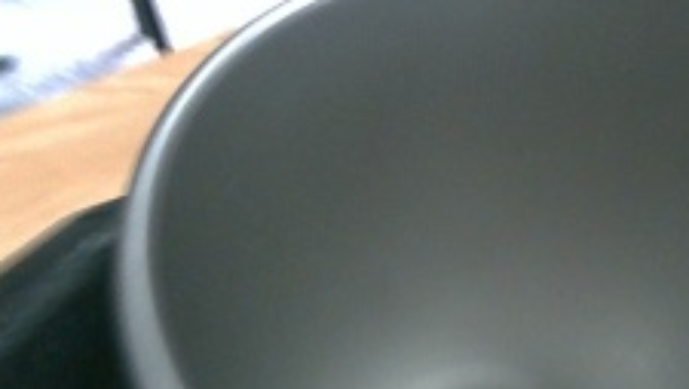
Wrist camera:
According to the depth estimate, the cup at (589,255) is 0.101m from the camera.
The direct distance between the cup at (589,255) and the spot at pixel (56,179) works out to 0.248m.
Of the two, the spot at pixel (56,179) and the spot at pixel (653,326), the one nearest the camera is the spot at pixel (653,326).
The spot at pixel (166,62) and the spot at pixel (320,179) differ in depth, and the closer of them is the spot at pixel (320,179).
